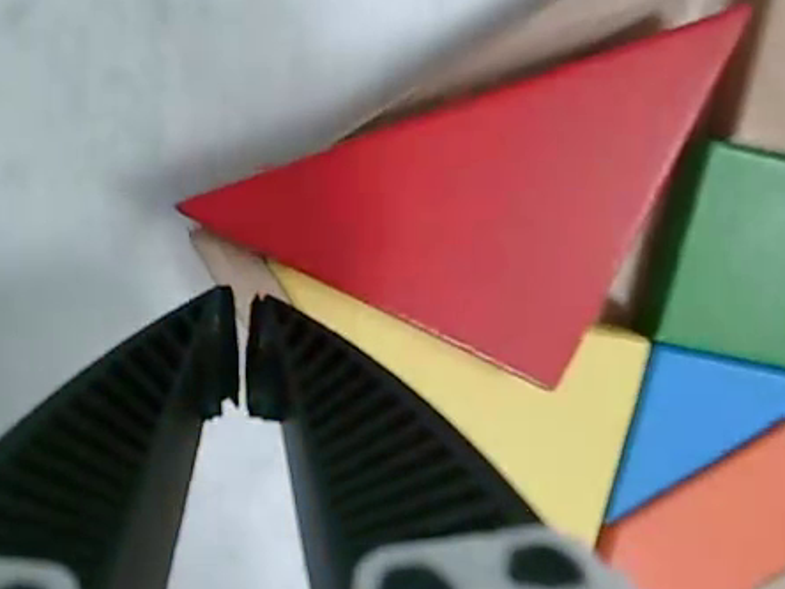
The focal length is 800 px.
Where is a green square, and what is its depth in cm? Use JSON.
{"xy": [752, 262], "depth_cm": 14.8}
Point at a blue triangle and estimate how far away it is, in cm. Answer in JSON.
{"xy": [716, 413], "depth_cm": 15.3}
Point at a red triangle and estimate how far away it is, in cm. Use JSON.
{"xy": [487, 218], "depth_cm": 14.5}
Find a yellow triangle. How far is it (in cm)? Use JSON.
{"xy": [504, 413], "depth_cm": 15.4}
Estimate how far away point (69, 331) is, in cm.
14.4
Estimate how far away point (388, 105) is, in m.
0.143
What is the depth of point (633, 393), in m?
0.153
